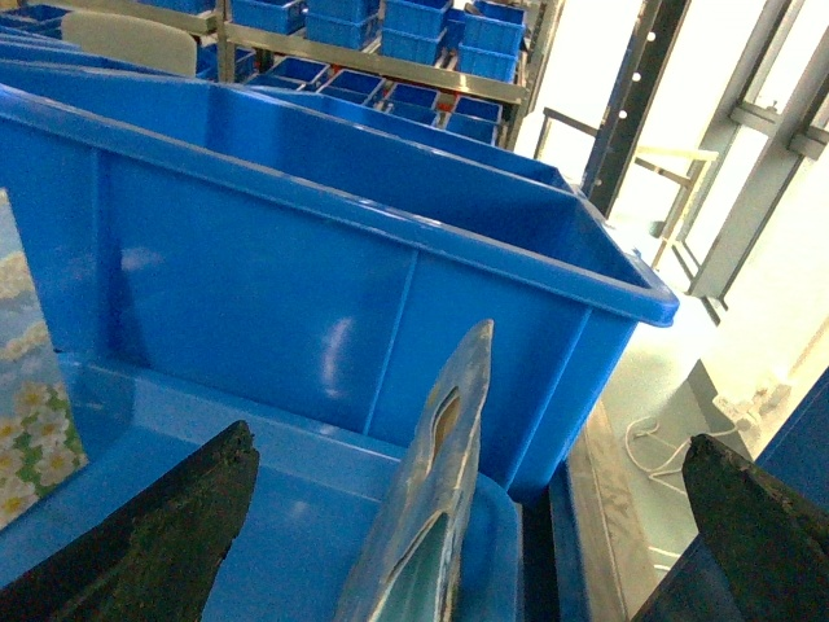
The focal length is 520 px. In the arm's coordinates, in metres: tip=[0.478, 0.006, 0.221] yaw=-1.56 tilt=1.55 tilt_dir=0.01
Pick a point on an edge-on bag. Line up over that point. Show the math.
Edge-on bag: pixel (434, 507)
Where the gripper would land: (423, 585)
Gap right in the image ≈ 0.000 m
Gap up in the image ≈ 0.012 m
Image right, in the arm's axes = (cos(yaw), sin(yaw)) = (cos(-1.56), sin(-1.56)) = (0.011, -1.000)
Image up, in the arm's axes = (-sin(yaw), cos(yaw)) = (1.000, 0.011)
Move = gap right × image right + gap up × image up = 0.000 × (0.011, -1.000) + 0.012 × (1.000, 0.011) = (0.012, 0.000) m
Target = tip + move = (0.478, 0.006) + (0.012, 0.000) = (0.490, 0.006) m
Distance to move = √(0.012² + 0.000²) = 0.012 m
Lined up before moving (within 0.02 m)? 0.012 < 0.02, so yes
